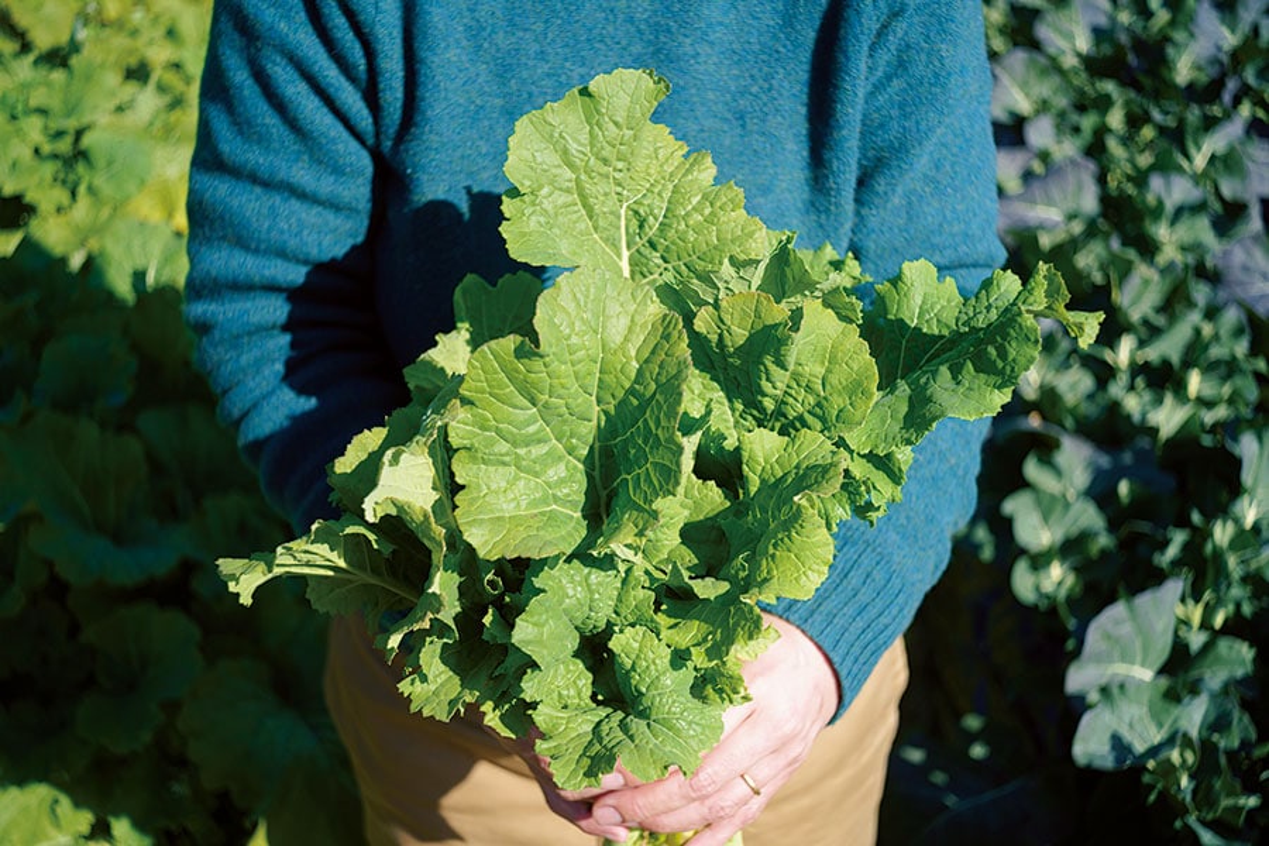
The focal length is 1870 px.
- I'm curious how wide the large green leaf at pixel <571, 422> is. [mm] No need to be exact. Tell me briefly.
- About 119 mm, judging by the image.
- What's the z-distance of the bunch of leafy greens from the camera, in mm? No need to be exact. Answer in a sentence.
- The depth is 953 mm.
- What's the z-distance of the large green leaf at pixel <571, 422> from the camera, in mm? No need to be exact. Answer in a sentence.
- I'd estimate 964 mm.
